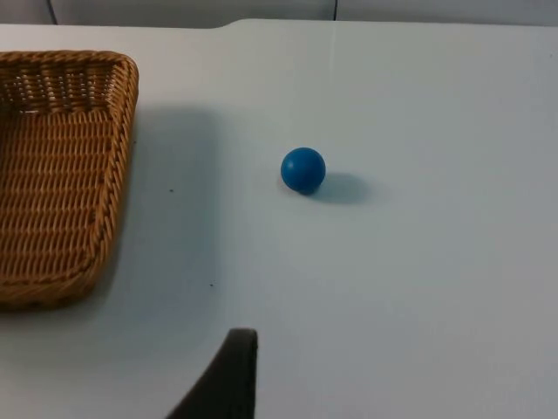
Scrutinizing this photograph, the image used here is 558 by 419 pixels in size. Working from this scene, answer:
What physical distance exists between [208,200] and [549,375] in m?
0.328

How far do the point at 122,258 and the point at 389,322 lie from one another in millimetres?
237

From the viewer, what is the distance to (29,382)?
1.305ft

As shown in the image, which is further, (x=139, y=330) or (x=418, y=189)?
(x=418, y=189)

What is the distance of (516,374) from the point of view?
410 millimetres

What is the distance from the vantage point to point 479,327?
0.436 metres

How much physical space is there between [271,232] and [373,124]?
198mm

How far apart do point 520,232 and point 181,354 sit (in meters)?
0.328

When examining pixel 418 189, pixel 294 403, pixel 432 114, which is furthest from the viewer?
pixel 432 114

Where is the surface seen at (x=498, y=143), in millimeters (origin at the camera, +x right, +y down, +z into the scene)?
(240, -88, 585)

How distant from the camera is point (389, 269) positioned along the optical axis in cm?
47.2

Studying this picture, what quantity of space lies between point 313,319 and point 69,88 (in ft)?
1.187

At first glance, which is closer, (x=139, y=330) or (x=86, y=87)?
(x=139, y=330)

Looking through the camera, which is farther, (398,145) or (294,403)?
(398,145)

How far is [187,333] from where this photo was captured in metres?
0.426

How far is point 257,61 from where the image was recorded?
678mm

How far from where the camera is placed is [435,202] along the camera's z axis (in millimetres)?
526

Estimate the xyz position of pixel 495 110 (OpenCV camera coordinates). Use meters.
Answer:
(0.252, -0.133, 0.622)

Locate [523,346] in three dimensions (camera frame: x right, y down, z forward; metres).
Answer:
(0.194, 0.097, 0.425)

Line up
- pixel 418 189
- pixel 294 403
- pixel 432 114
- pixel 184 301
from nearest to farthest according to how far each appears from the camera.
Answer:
pixel 294 403
pixel 184 301
pixel 418 189
pixel 432 114

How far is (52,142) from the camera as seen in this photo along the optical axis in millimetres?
557

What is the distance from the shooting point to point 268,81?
2.137 ft

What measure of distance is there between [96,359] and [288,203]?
223 millimetres
